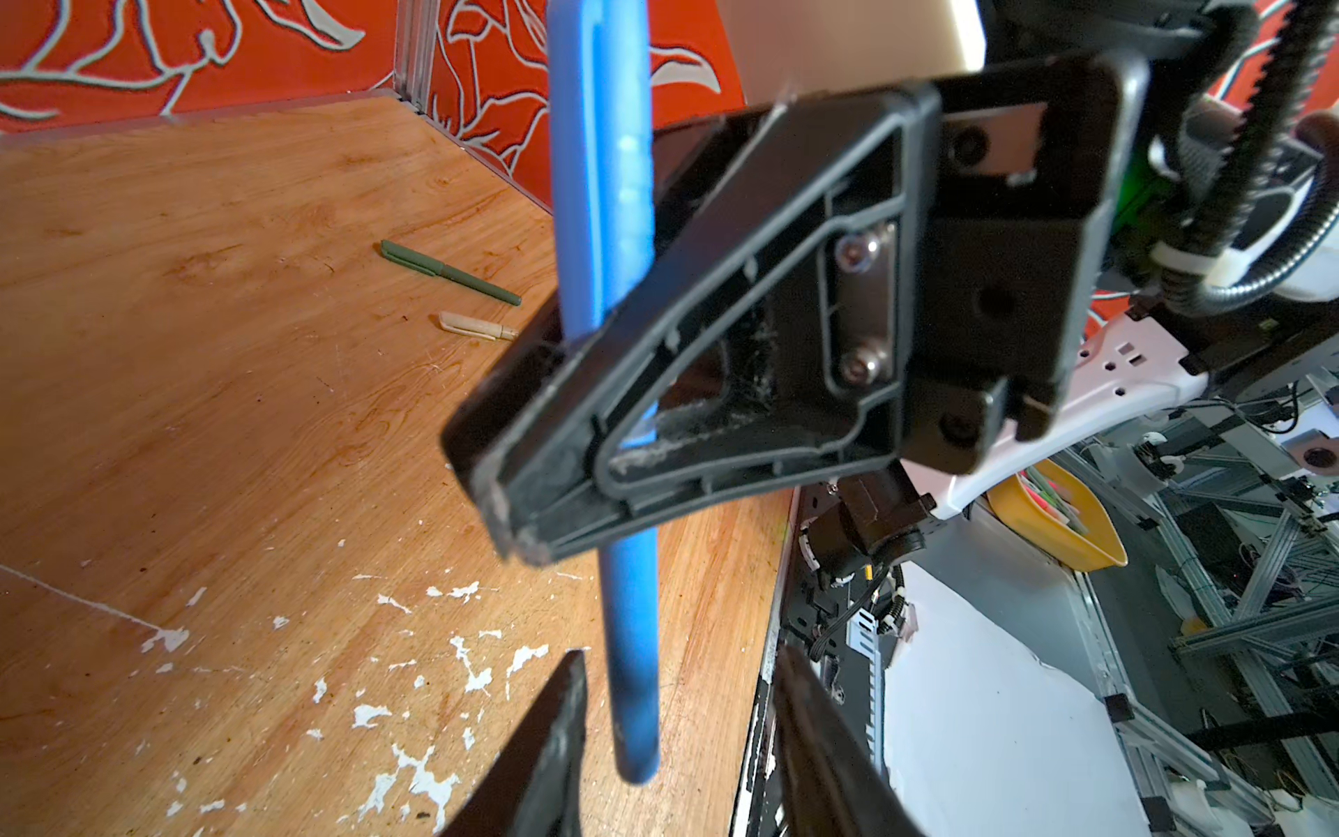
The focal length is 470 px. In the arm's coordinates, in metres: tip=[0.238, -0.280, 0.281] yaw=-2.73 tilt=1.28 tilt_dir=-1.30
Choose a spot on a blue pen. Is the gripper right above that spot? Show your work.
Blue pen: at (597, 30)
Going straight down, the gripper lands at: (669, 679)
Offset right in the picture ≈ -0.049 m
Offset up in the picture ≈ 0.042 m
Picture right, in the arm's axes = (cos(yaw), sin(yaw)) = (cos(-2.73), sin(-2.73)) = (-0.916, -0.400)
Picture up, in the arm's axes = (-sin(yaw), cos(yaw)) = (0.400, -0.916)
Move = offset right × picture right + offset up × picture up = -0.049 × (-0.916, -0.400) + 0.042 × (0.400, -0.916) = (0.062, -0.019) m
New position = tip + move = (0.238, -0.280) + (0.062, -0.019) = (0.300, -0.299) m
Length of the move = √(0.062² + (-0.019)²) = 0.065 m
Lined up (within 0.02 m)? 0.065 ≥ 0.02, so no
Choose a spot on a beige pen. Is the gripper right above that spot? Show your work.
Beige pen: at (457, 323)
Going straight down, the gripper lands at: (669, 679)
Offset right in the picture ≈ -0.115 m
Offset up in the picture ≈ 0.345 m
Picture right, in the arm's axes = (cos(yaw), sin(yaw)) = (cos(-2.73), sin(-2.73)) = (-0.916, -0.400)
Picture up, in the arm's axes = (-sin(yaw), cos(yaw)) = (0.400, -0.916)
Move = offset right × picture right + offset up × picture up = -0.115 × (-0.916, -0.400) + 0.345 × (0.400, -0.916) = (0.243, -0.270) m
New position = tip + move = (0.238, -0.280) + (0.243, -0.270) = (0.481, -0.550) m
Length of the move = √(0.243² + (-0.270)²) = 0.363 m
Lined up (within 0.02 m)? 0.363 ≥ 0.02, so no
